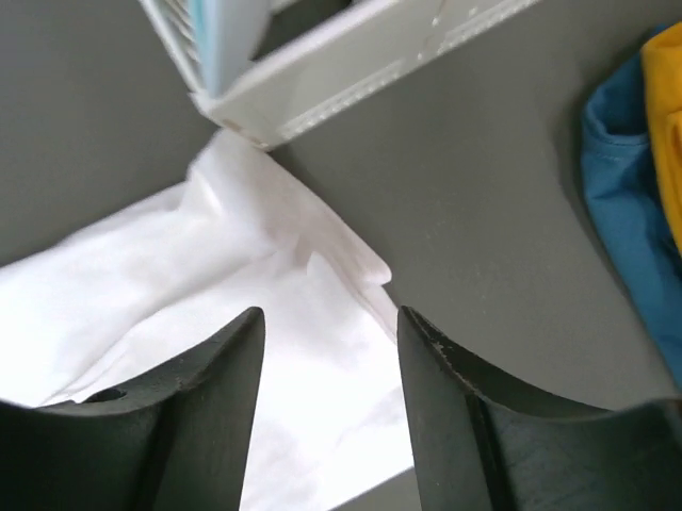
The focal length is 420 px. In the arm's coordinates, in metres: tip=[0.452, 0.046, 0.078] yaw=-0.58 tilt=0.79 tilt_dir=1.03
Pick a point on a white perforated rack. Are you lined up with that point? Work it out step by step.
White perforated rack: at (379, 39)
Spot straight below the gripper: (336, 292)
Gap right in the image: about 0.017 m
Gap up in the image: about 0.093 m
Image right, in the arm's axes = (cos(yaw), sin(yaw)) = (cos(-0.58), sin(-0.58)) = (0.836, -0.548)
Image up, in the arm's axes = (-sin(yaw), cos(yaw)) = (0.548, 0.836)
Move = gap right * image right + gap up * image up = 0.017 * (0.836, -0.548) + 0.093 * (0.548, 0.836) = (0.065, 0.068) m
Goal = tip + move = (0.452, 0.046) + (0.065, 0.068) = (0.517, 0.114) m
Length of the move = sqrt(0.065^2 + 0.068^2) = 0.094 m
Lined up (within 0.02 m)? 0.094 >= 0.02, so no
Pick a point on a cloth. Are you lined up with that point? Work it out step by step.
Cloth: at (619, 175)
Spot straight below the gripper: (336, 292)
Gap right in the image: about 0.126 m
Gap up in the image: about 0.055 m
Image right, in the arm's axes = (cos(yaw), sin(yaw)) = (cos(-0.58), sin(-0.58)) = (0.836, -0.548)
Image up, in the arm's axes = (-sin(yaw), cos(yaw)) = (0.548, 0.836)
Move = gap right * image right + gap up * image up = 0.126 * (0.836, -0.548) + 0.055 * (0.548, 0.836) = (0.135, -0.023) m
Goal = tip + move = (0.452, 0.046) + (0.135, -0.023) = (0.587, 0.023) m
Length of the move = sqrt(0.135^2 + (-0.023)^2) = 0.137 m
Lined up (within 0.02 m)? 0.137 >= 0.02, so no
